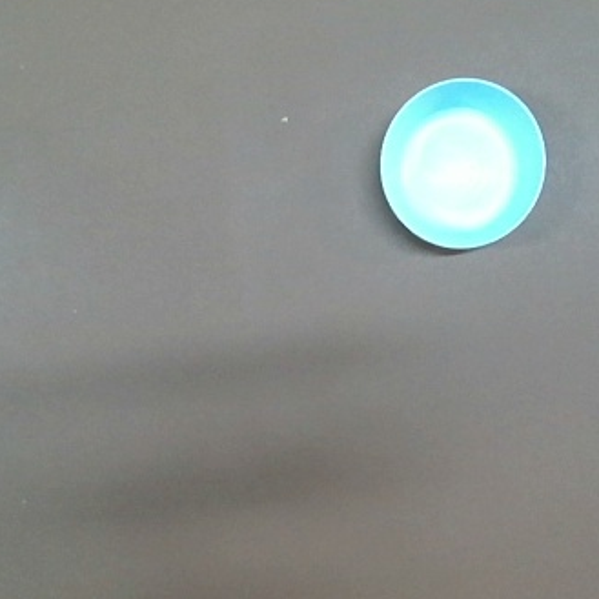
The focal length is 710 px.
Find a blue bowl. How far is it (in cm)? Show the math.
Pixel: (463, 153)
Edge pixels: (463, 79), (463, 248)
Size in the image = 248 - 79 = 169 px
Real size ≈ 12.5 cm
Depth = focal length · real size / size in the image = 710 · 12.5 / 169 = 52.5 cm
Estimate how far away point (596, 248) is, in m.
0.558
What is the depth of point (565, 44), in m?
0.534
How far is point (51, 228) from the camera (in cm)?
57.2
